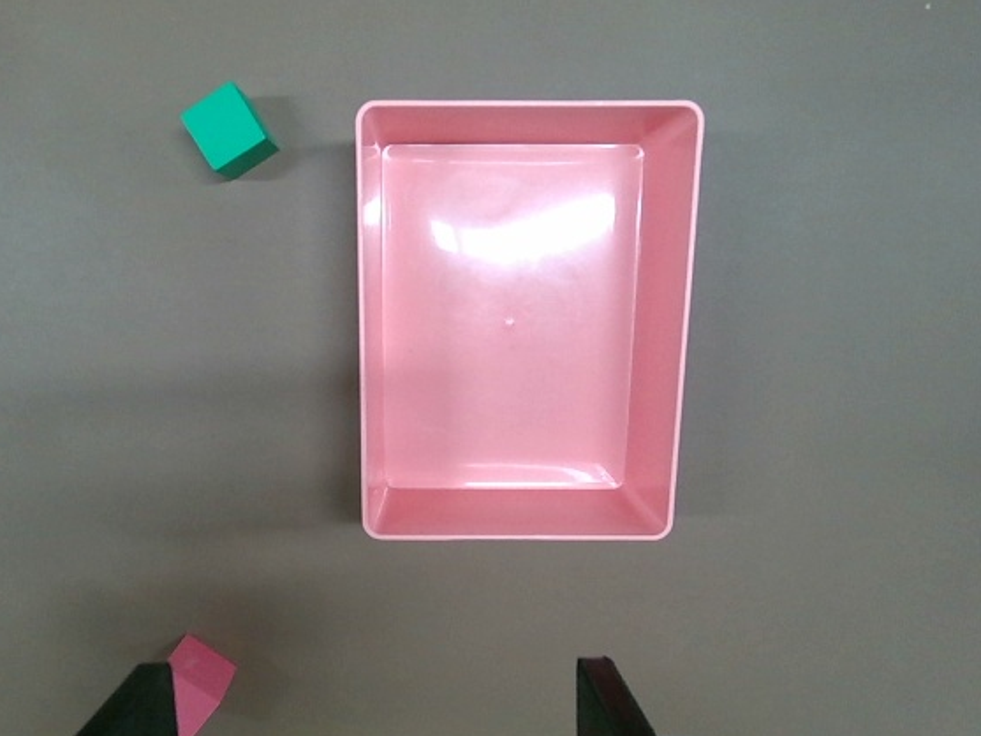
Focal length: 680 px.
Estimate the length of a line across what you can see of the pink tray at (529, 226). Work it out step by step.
Physical size ≈ 32.2 cm
Edges: (529, 103), (529, 537)
Size in pixels = 537 - 103 = 434 px
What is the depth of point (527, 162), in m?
0.565
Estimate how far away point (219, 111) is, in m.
0.519
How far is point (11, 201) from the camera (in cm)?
58.2
